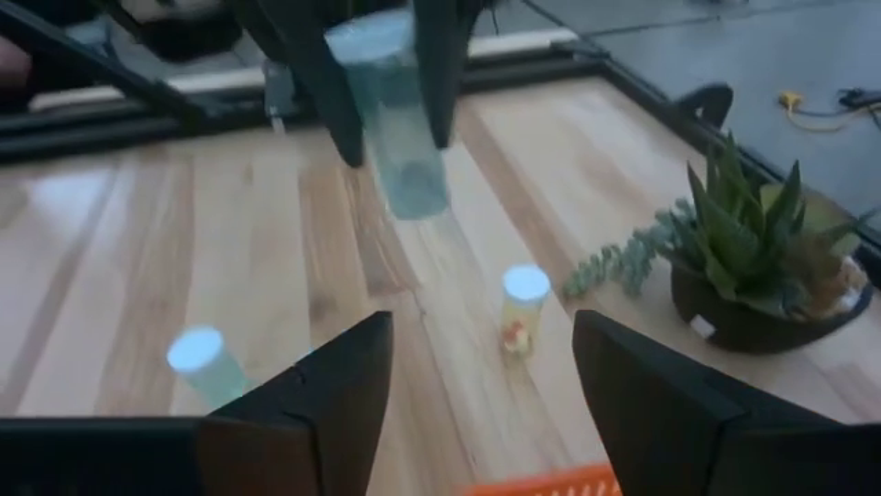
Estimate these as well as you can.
Within 4 cm, is the end effector aimed at the bottle at (527, 283)? No
Check whether the green plant at (763, 240) sits less than 10 cm away from the jaw tips. No
How far to go forward till I'm level with the bottle at (527, 283)? Measure in cm. 13.6
